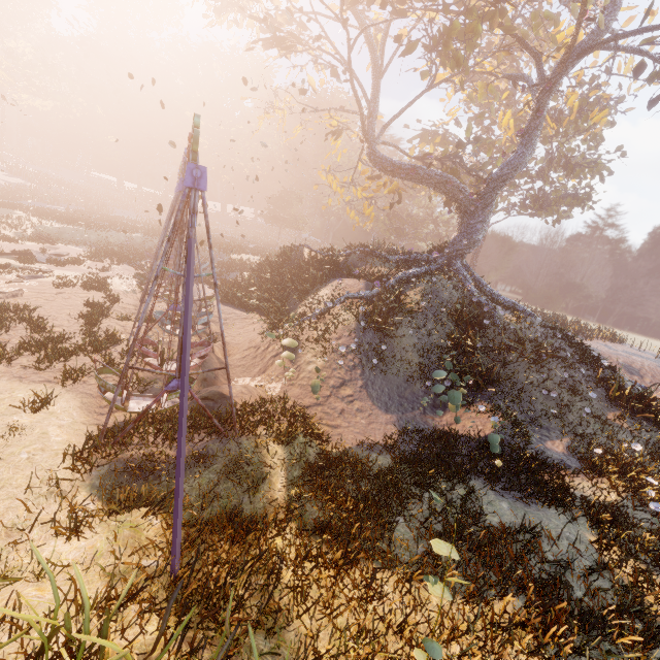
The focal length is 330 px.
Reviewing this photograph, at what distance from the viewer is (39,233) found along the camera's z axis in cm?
2622

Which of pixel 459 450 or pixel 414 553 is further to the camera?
pixel 459 450

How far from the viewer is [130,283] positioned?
20734 mm

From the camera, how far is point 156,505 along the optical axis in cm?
583

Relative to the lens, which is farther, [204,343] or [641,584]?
[204,343]

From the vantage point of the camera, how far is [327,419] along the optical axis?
37.6 ft

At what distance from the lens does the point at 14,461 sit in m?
6.48

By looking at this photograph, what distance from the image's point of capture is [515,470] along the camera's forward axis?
9.33 m

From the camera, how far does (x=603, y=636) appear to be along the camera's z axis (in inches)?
204

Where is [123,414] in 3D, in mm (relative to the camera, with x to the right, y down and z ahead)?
(-5272, 2143, 8414)

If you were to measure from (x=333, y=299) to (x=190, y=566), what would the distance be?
40.3 feet

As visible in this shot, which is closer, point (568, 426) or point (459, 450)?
point (459, 450)

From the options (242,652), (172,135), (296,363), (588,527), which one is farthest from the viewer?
(172,135)

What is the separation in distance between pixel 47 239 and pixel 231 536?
3092 cm

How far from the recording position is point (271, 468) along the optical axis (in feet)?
25.6

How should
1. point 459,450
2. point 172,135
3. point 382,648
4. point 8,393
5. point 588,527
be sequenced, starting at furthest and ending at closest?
point 172,135 → point 459,450 → point 8,393 → point 588,527 → point 382,648

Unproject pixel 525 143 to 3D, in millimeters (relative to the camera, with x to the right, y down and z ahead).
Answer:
(10493, -9994, 17719)

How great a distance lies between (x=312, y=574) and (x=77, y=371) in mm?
9113

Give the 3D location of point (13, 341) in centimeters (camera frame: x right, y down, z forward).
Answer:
(-1043, 39, 1089)

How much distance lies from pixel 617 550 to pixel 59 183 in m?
74.3

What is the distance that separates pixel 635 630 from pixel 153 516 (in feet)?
28.4

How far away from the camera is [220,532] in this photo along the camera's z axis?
5.94 metres

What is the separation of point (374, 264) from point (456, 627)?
1744 cm
